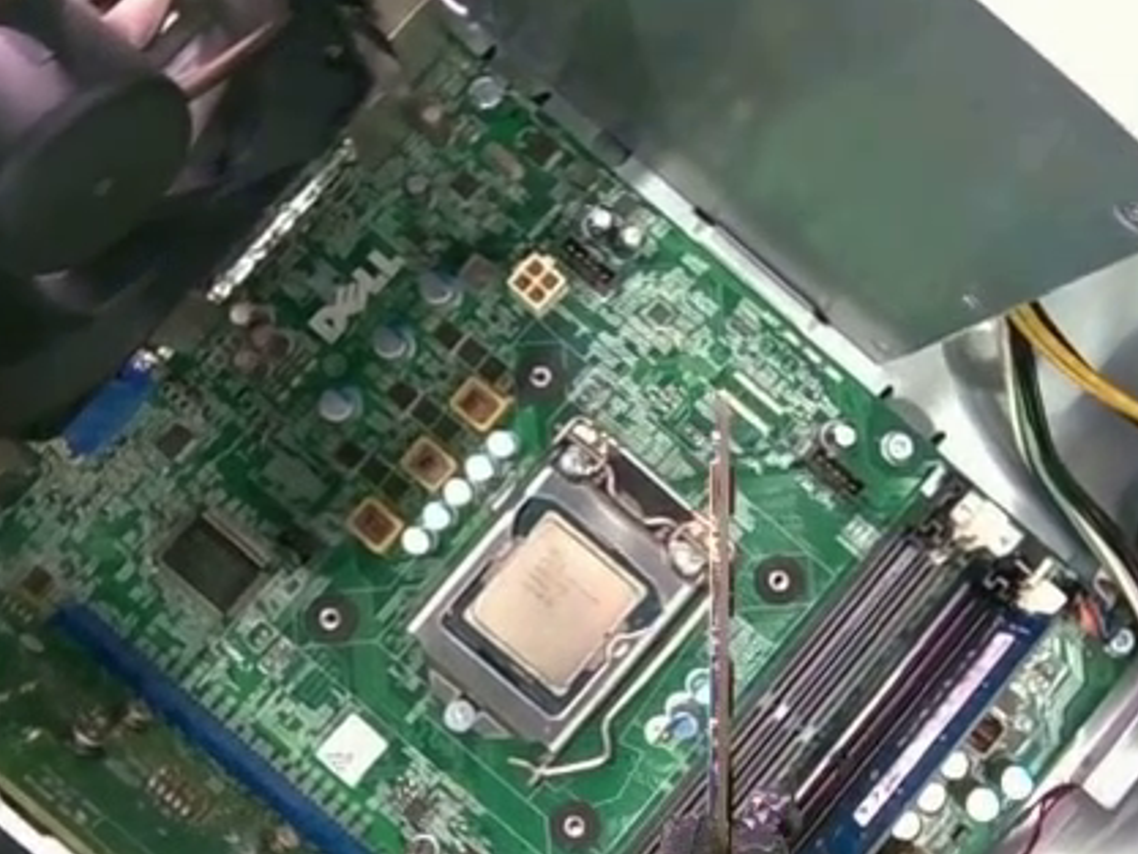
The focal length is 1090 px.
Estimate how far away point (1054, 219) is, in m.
0.154
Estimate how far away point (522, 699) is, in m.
0.250
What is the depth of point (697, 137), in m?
0.231
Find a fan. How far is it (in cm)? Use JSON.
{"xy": [69, 165], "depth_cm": 15.1}
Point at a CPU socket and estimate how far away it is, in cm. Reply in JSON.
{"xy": [571, 593], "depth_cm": 25.1}
